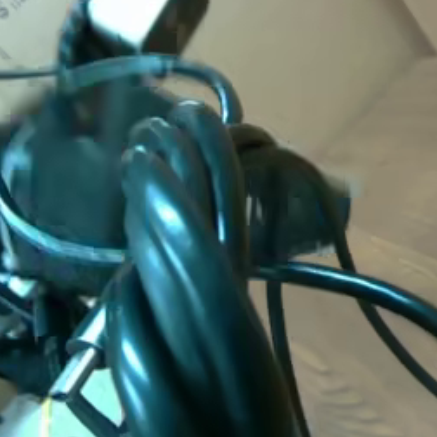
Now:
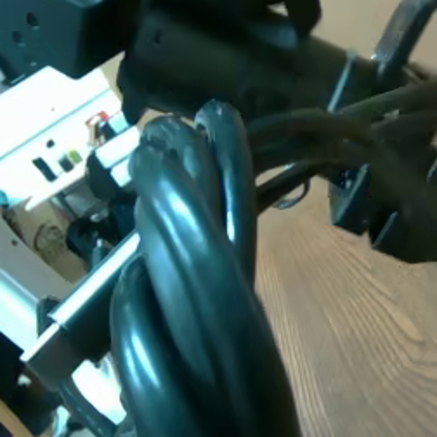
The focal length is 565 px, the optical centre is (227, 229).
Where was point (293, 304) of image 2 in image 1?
hidden
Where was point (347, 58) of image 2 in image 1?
moved
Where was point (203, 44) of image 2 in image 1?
moved
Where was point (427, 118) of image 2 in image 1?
moved
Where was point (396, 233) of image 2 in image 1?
moved
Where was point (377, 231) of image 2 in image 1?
moved
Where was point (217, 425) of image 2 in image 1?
on the gripper
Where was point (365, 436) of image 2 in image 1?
out of view
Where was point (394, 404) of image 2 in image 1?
out of view
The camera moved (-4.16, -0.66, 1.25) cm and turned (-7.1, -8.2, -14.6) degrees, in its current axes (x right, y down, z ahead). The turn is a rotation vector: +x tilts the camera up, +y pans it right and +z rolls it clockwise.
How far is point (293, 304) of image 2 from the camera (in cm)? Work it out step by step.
Same point in image 1: hidden, so can't triangulate
Depth by eye ≈ 75.6 cm
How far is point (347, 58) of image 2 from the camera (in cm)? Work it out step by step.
Same point in image 1: it moved, so can't triangulate
Depth by eye ≈ 23.4 cm
